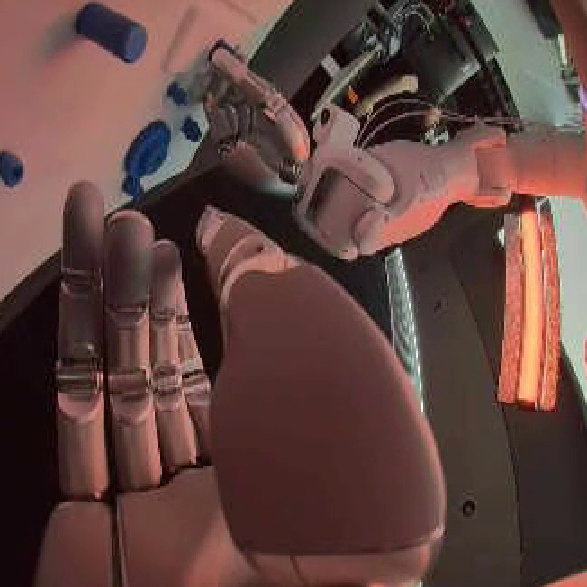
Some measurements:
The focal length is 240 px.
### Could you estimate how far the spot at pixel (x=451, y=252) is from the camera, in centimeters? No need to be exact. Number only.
219

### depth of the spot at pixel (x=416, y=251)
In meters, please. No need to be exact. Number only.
2.52

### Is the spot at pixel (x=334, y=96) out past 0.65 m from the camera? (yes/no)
Yes

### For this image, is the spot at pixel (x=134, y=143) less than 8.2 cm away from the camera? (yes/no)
No

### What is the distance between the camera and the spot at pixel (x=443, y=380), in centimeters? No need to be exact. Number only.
161

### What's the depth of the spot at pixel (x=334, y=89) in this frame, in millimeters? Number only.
1450

